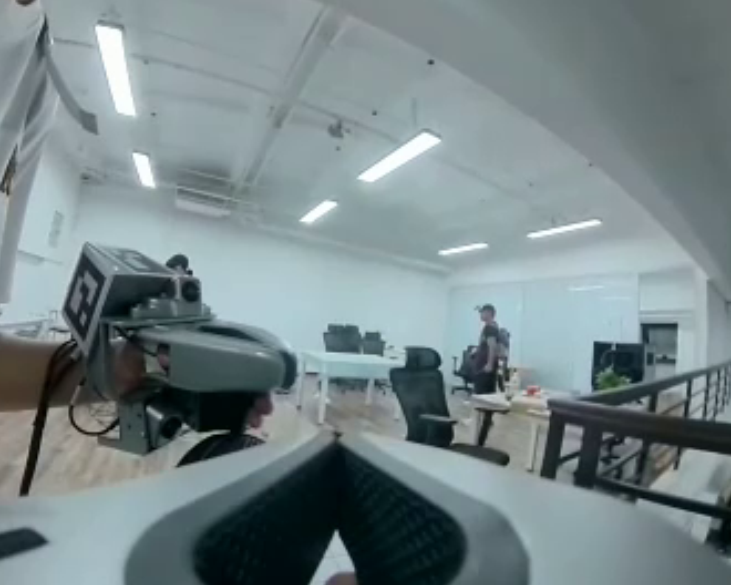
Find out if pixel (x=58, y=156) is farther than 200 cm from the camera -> Yes.
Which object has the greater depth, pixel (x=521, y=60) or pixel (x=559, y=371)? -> Pixel (x=559, y=371).
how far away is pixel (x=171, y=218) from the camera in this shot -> About 561 cm.
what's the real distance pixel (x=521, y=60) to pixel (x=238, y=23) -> About 270 cm.
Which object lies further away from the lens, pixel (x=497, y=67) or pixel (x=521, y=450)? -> Pixel (x=521, y=450).
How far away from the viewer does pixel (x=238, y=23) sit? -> About 237 cm.
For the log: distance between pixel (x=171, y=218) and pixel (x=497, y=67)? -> About 617 cm.
